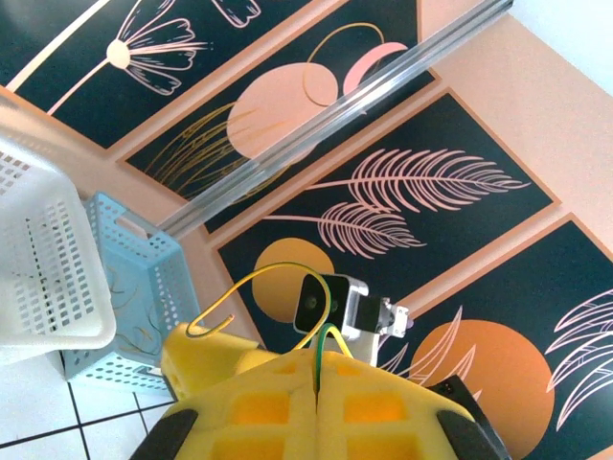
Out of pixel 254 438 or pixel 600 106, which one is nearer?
pixel 254 438

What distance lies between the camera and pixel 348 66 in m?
0.760

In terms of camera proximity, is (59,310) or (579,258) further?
(579,258)

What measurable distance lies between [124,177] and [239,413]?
72.6cm

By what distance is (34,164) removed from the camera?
1.514 ft

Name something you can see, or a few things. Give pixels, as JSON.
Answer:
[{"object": "yellow-green cable", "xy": [279, 265]}]

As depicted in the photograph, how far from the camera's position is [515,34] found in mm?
791

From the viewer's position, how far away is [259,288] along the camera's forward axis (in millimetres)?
807

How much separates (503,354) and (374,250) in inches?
11.40

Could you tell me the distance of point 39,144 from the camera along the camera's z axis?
22.16 inches

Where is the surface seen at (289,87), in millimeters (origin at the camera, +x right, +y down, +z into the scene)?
(-29, -278, 727)

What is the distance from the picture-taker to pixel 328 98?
810 millimetres

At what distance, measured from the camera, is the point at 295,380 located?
0.245 ft

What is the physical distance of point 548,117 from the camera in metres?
0.727

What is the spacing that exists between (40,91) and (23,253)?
8.69 inches

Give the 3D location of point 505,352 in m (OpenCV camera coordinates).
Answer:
(0.345, 0.206, 0.646)

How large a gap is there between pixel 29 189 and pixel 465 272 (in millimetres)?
695

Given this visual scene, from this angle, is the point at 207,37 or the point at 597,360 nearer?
the point at 207,37
